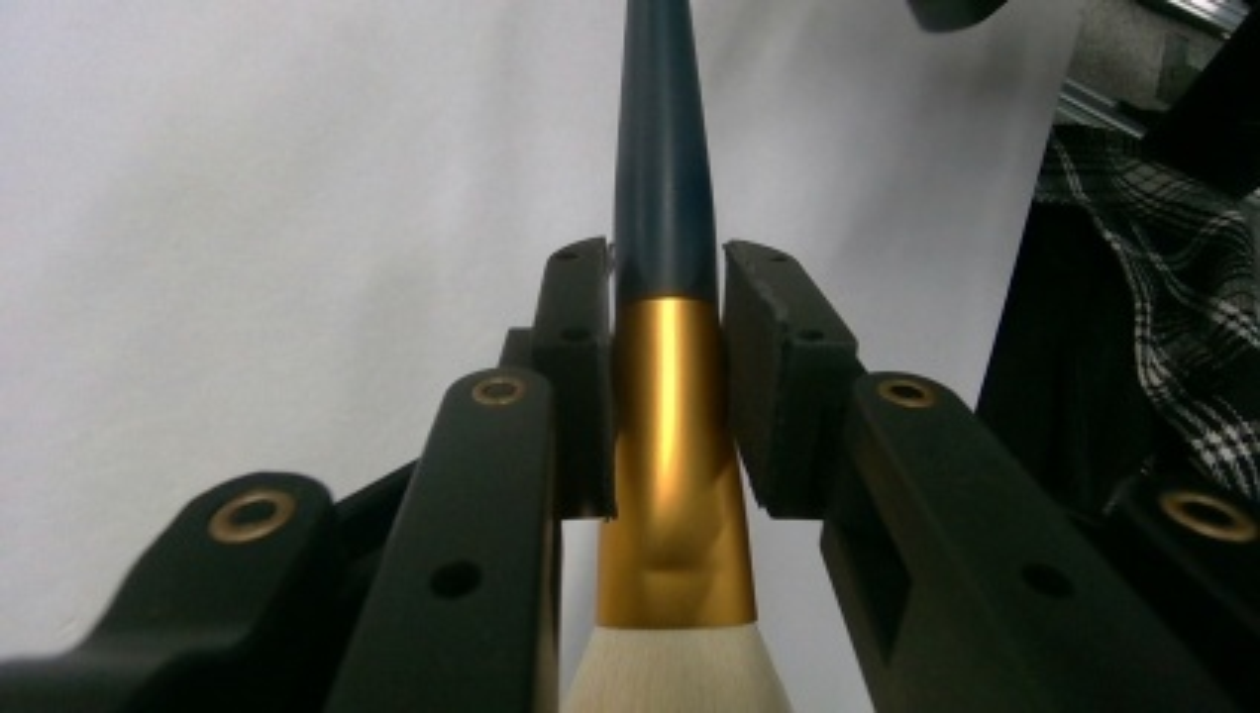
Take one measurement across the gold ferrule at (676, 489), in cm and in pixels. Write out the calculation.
True size: about 5.1 cm
Endpoints: (676, 298), (676, 628)
Size in pixels = 628 - 298 = 330 px
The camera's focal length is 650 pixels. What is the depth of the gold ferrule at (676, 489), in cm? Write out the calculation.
Distance from the camera = focal length * true size / size in pixels = 650 * 5.1 / 330 = 10.0 cm
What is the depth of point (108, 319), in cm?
16.4
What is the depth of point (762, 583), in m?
0.171
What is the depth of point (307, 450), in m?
0.163
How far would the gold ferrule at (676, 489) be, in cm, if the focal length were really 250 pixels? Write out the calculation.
Distance from the camera = focal length * true size / size in pixels = 250 * 5.1 / 330 = 3.9 cm
